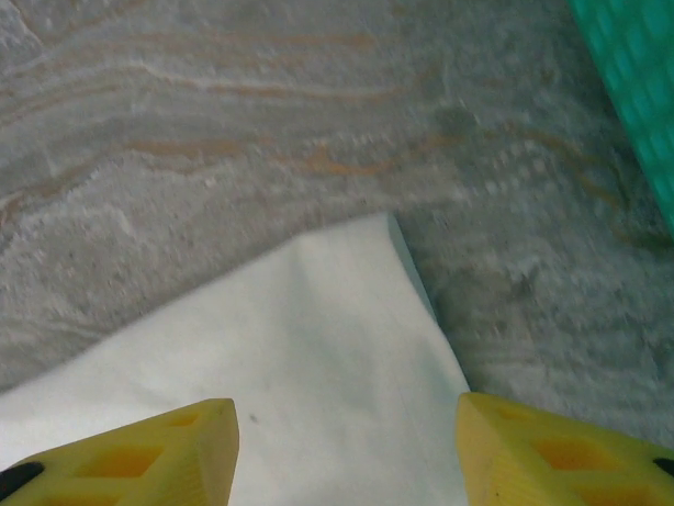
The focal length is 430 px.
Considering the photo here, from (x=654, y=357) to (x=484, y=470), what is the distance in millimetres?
87

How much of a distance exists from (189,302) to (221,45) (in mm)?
94

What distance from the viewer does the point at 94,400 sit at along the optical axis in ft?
0.561

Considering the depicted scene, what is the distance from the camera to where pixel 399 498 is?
14.7 cm

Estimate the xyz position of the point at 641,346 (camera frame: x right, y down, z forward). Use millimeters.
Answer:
(93, 29, 129)

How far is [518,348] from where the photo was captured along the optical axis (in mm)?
137

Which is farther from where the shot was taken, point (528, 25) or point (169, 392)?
point (169, 392)

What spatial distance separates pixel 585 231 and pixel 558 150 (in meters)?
0.026

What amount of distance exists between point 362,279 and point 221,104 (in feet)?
0.265

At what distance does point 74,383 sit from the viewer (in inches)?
6.80

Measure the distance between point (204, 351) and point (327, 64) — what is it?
0.112 meters

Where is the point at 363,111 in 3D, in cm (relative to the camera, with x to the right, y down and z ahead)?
(0.9, -4.8, 14.4)

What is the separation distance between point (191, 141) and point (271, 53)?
0.140 feet

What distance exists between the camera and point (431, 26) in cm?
13.8

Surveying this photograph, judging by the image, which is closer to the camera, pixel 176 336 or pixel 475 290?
pixel 475 290

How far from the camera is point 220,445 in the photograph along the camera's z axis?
8.4 centimetres

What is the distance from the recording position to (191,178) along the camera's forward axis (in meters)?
0.158

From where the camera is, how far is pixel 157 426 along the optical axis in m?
0.078

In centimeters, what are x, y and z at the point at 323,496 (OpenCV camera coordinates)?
(-0.5, 8.7, 15.3)

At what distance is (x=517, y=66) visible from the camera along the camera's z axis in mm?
133
